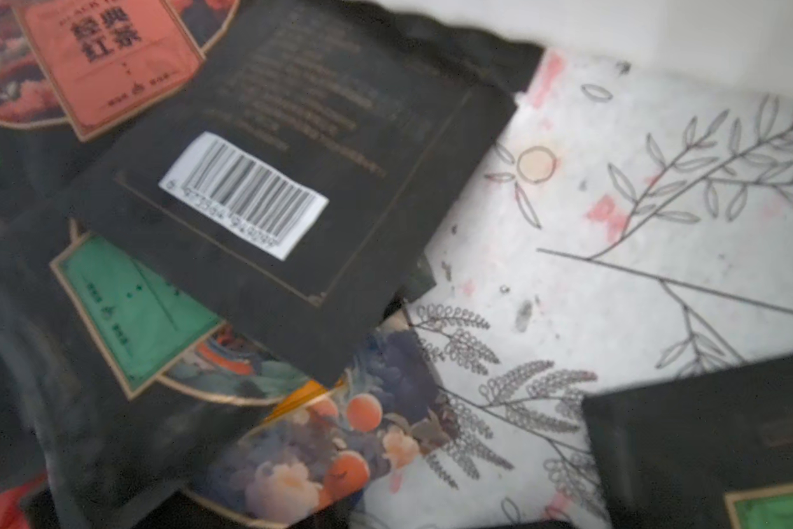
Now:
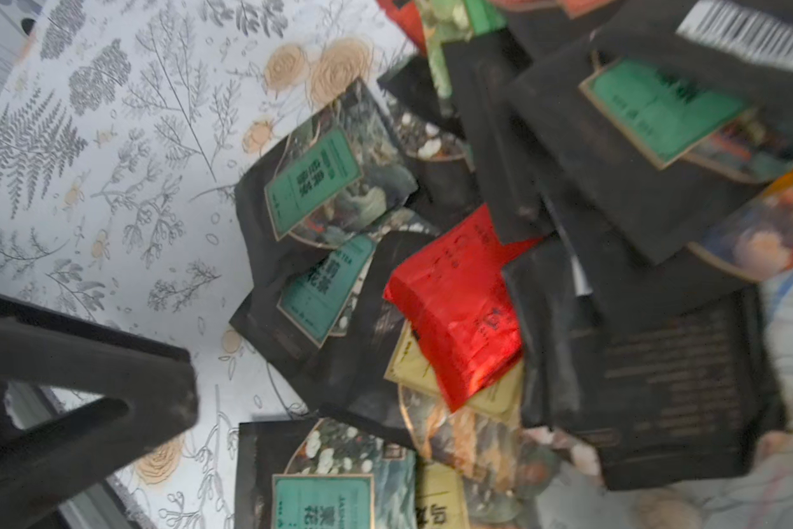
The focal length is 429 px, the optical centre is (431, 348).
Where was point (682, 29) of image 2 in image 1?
[166, 184]
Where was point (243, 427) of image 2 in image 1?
out of view
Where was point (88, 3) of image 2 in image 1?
out of view
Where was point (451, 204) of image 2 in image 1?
hidden
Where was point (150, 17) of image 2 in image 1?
out of view
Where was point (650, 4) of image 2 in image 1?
[142, 142]
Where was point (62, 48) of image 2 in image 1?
out of view
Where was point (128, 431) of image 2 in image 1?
out of view
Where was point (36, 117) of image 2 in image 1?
out of view
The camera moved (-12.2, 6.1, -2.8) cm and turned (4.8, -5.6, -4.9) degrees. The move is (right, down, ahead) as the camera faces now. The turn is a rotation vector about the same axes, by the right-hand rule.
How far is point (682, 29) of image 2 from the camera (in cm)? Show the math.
In image 1: (166, 184)
Lens distortion: small, but non-square pixels can throw off triangulation
Depth ≈ 13.0 cm
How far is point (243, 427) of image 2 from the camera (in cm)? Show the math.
In image 1: out of view, so can't triangulate
Depth ≈ 20.1 cm
